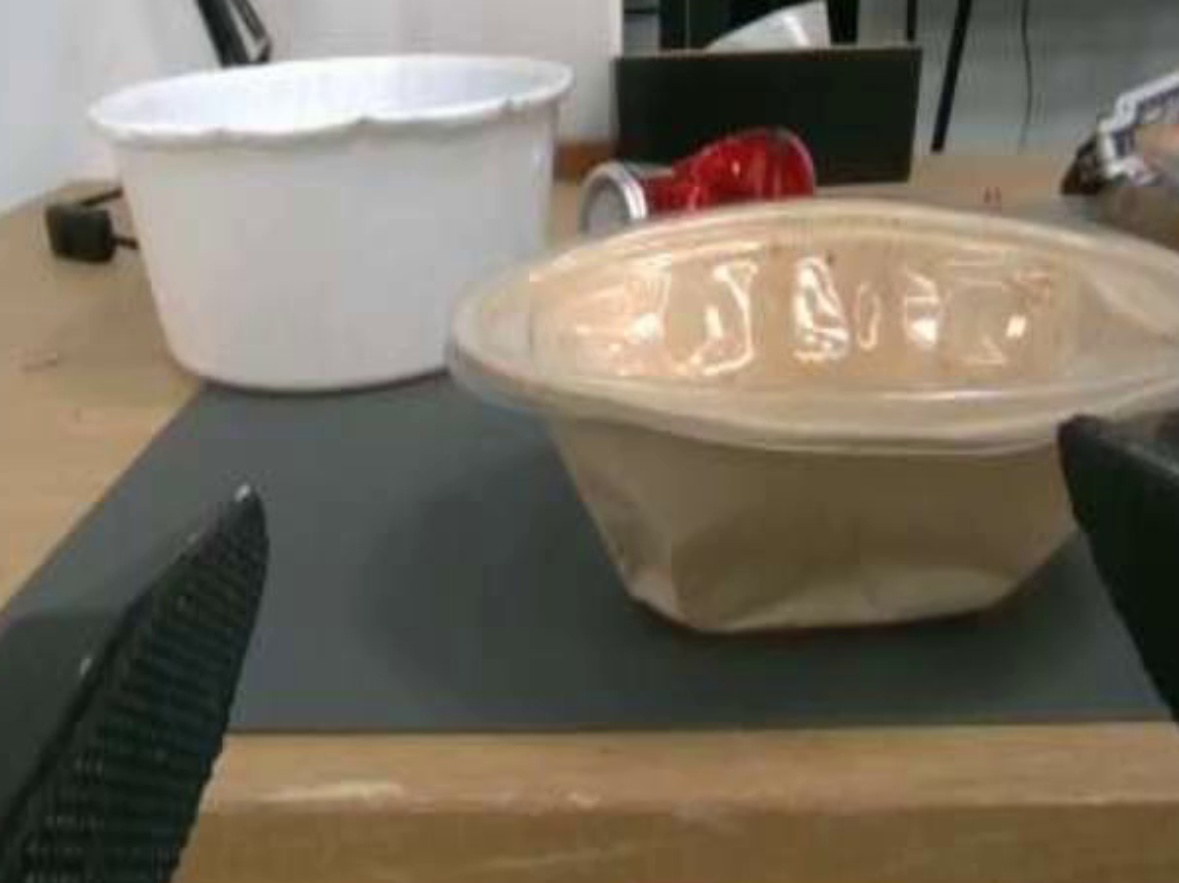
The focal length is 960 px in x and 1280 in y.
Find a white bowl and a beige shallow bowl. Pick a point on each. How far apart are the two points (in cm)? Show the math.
White bowl: pixel (317, 201), depth ≈ 38.3 cm
Beige shallow bowl: pixel (804, 398), depth ≈ 20.5 cm
Gap in the image plane ≈ 16.3 cm
Depth gap = 38.3 - 20.5 = 17.8 cm
Distance = √(gap in the image plane² + depth gap²) = √(16.3² + 17.8²) = 24.1 cm
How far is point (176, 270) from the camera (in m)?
0.416
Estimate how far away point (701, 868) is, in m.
0.225
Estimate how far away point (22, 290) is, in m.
0.582
